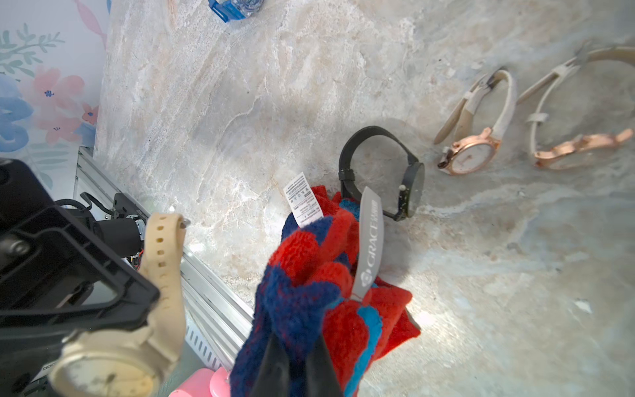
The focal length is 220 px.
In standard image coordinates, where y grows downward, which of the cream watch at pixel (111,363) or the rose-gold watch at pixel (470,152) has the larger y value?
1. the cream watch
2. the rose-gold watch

1. the cream watch

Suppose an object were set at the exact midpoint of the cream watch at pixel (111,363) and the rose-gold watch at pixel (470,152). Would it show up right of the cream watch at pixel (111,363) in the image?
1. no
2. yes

2. yes

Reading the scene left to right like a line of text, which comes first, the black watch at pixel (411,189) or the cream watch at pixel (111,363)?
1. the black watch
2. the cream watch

2. the cream watch

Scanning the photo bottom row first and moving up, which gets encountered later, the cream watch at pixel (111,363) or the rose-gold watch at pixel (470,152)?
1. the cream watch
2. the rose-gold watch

2. the rose-gold watch

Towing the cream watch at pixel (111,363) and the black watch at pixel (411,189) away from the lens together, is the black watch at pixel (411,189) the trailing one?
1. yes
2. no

2. no

